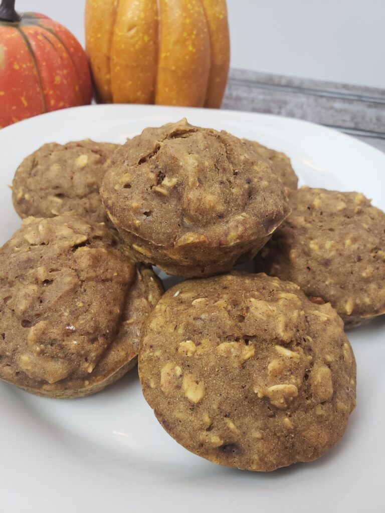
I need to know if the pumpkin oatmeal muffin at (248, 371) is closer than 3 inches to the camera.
nope
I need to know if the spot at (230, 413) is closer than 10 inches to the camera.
yep
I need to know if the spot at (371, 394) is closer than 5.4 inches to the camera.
nope
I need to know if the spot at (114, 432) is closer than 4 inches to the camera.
nope
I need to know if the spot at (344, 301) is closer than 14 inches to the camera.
yep
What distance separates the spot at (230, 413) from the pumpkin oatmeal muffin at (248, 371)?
around 1.4 centimeters
